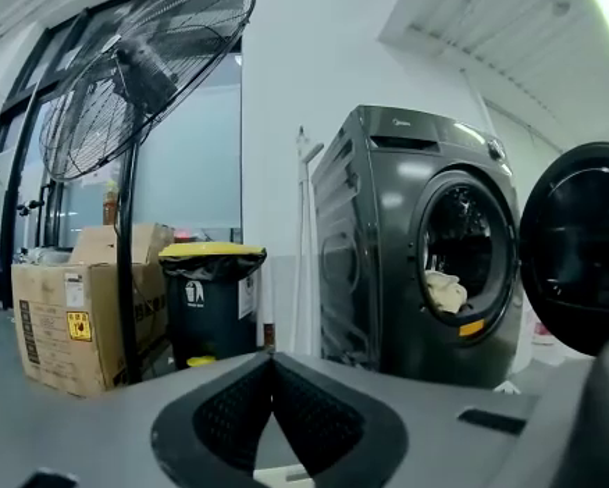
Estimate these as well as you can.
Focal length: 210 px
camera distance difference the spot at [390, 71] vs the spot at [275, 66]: 0.20 m
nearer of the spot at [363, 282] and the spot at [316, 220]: The spot at [363, 282]
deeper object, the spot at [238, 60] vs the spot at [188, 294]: The spot at [238, 60]
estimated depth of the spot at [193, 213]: 1.41 m
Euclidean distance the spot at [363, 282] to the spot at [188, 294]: 0.67 m
